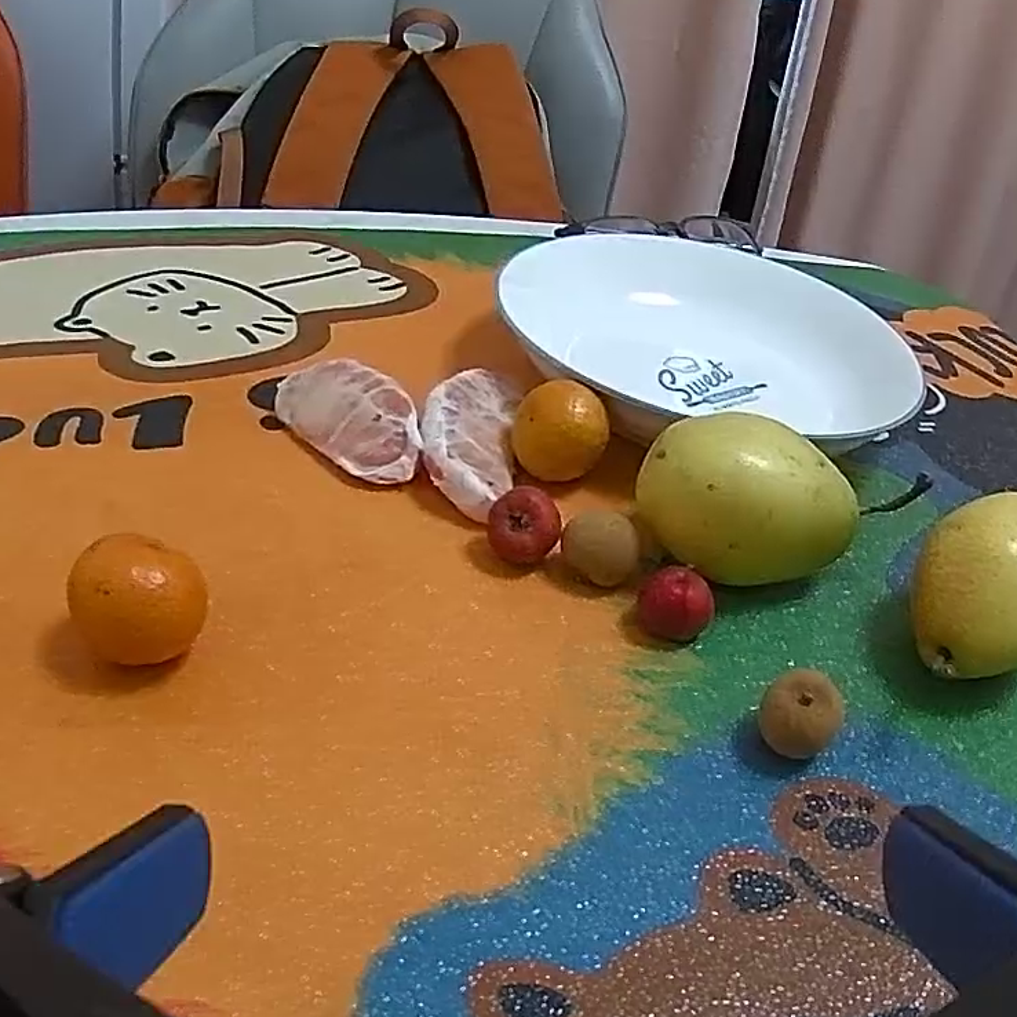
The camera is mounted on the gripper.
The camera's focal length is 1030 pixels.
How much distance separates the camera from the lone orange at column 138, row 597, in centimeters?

Approximately 27.9 cm.

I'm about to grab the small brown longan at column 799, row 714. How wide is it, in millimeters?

Approximately 26 mm.

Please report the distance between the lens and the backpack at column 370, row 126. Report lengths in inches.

Approximately 32.2 in.

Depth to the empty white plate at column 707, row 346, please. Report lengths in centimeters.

Approximately 51.5 cm.

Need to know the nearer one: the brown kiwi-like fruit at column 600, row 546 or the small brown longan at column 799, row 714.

The small brown longan.

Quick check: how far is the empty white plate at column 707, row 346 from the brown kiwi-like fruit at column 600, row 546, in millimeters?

Approximately 204 mm.

